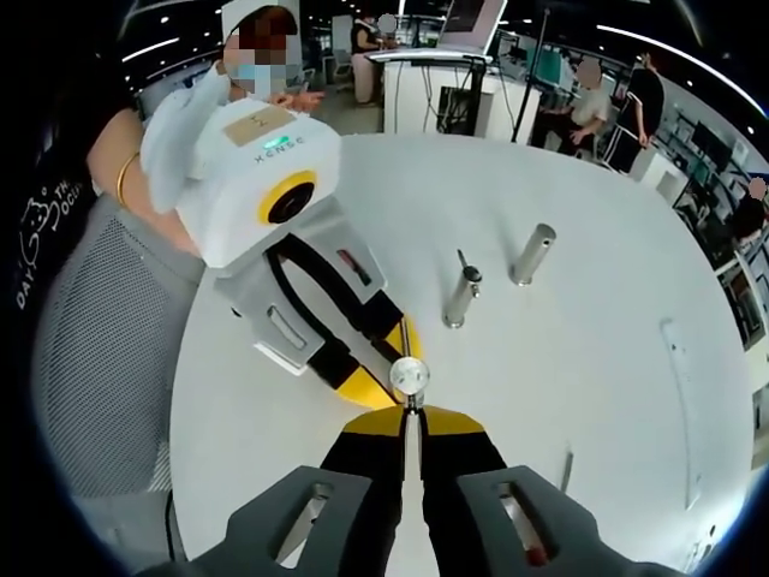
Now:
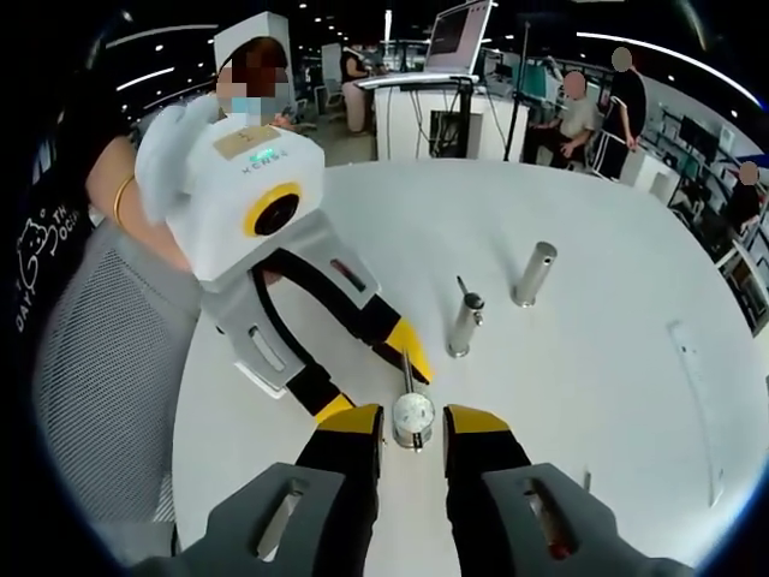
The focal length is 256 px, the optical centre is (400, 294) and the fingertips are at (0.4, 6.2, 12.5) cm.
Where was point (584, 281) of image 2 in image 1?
[581, 267]
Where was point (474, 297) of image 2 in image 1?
[472, 270]
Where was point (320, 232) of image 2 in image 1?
[331, 219]
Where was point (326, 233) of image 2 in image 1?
[337, 221]
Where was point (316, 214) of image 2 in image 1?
[329, 200]
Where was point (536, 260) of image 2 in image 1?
[535, 241]
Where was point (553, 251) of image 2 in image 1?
[552, 234]
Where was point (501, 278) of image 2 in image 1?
[500, 256]
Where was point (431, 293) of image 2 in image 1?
[431, 265]
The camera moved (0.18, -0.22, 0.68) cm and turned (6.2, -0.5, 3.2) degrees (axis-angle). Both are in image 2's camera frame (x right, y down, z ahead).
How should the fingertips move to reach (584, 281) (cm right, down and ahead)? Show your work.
Match in image 1: (581, 267)
Lens distortion: too large to triangulate
Estimated depth ~ 24.6 cm
Right of the camera ~ 21.8 cm
Down from the camera ~ -1.5 cm
From the fingertips = (right, down, depth) - fingertips = (21.8, -1.5, 24.6) - (0.4, 6.2, 12.5) = (21.4, -7.7, 12.1) cm
Between the fingers? no
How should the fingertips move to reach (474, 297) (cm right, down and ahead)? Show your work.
Match in image 1: (472, 270)
Lens distortion: small
Corrected for the turn = (472, 270) rotated by (-6.2, 0.5, -3.2) degrees = (473, 294)
Shift in y = 294 - 297 = -3 px, too small to triangulate
Estimated depth ~ 15.2 cm
Right of the camera = (x - centre x) * depth / focal length = (474 - 400) * 15.2 / 256 = 4.4 cm
Down from the camera = (y - centre y) * depth / focal length = (297 - 294) * 15.2 / 256 = 0.2 cm
From the fingertips = (right, down, depth) - fingertips = (4.4, 0.2, 15.2) - (0.4, 6.2, 12.5) = (4.0, -6.0, 2.7) cm
Between the fingers? no
